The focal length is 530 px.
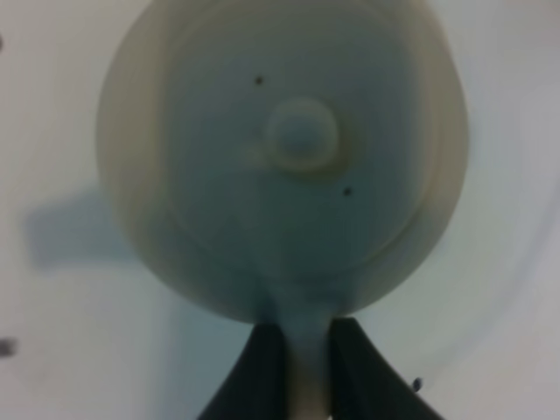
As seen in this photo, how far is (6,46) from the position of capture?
165 mm

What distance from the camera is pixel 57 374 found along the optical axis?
0.651ft

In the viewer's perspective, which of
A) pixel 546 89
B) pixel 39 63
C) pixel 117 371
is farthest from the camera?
pixel 546 89

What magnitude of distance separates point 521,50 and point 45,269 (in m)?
0.244

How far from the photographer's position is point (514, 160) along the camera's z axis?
293 millimetres

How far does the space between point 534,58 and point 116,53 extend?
0.701 feet

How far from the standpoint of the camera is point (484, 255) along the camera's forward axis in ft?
0.985

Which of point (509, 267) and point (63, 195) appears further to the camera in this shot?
point (509, 267)

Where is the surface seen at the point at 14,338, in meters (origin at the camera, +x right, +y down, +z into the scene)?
(-0.093, 0.044, 0.188)

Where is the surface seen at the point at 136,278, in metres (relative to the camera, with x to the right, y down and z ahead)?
(-0.056, 0.026, 0.204)

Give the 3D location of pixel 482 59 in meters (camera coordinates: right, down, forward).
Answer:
(0.098, -0.074, 0.263)

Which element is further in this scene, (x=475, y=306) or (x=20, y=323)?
(x=475, y=306)

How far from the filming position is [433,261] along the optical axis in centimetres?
28.1

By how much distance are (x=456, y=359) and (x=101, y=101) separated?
0.241 m

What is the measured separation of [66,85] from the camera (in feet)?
0.577

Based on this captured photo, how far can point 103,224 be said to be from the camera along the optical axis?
0.193m

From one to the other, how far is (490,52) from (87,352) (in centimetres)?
22.7

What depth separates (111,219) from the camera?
193 millimetres

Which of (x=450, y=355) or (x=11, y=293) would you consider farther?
(x=450, y=355)

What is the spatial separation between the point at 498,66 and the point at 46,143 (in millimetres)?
213

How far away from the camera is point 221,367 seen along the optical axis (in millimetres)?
233

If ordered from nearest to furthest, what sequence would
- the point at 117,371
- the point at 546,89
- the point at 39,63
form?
the point at 39,63
the point at 117,371
the point at 546,89

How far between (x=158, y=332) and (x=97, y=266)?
3.8 centimetres
